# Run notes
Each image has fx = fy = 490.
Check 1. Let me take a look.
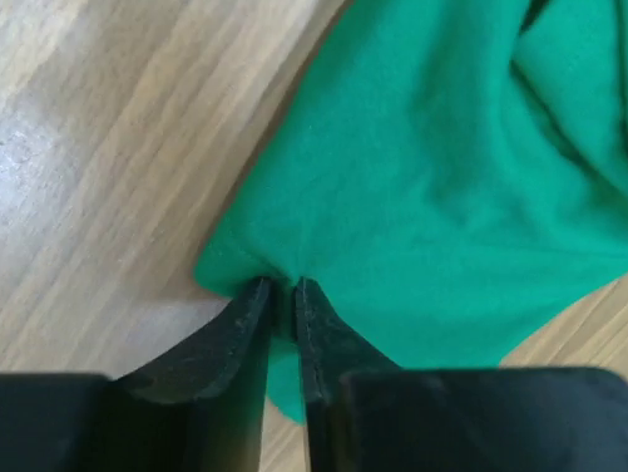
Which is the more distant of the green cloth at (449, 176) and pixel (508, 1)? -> green cloth at (449, 176)
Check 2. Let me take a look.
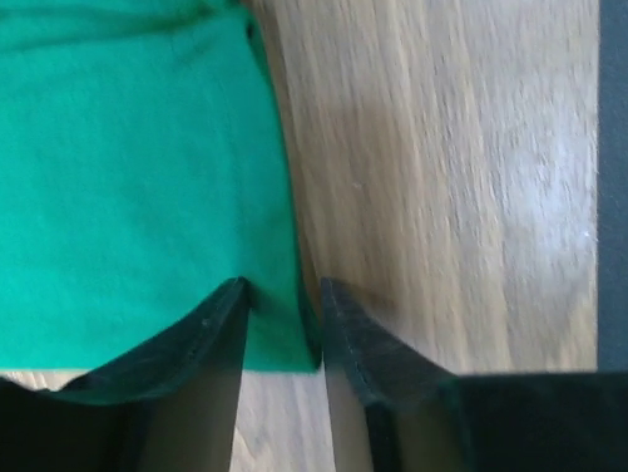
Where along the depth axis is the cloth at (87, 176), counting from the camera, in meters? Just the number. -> 0.152
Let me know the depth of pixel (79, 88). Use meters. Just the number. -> 0.144
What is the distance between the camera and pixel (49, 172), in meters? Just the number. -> 0.154
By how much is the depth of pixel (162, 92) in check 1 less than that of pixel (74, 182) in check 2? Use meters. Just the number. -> 0.032
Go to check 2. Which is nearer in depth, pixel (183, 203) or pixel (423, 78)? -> pixel (423, 78)
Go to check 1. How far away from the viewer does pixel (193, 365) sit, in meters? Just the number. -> 0.080
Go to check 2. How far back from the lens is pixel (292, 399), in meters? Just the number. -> 0.166
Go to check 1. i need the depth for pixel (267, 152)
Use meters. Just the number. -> 0.136
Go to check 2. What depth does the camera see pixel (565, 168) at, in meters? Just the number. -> 0.127
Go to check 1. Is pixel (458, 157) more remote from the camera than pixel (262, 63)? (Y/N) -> Y
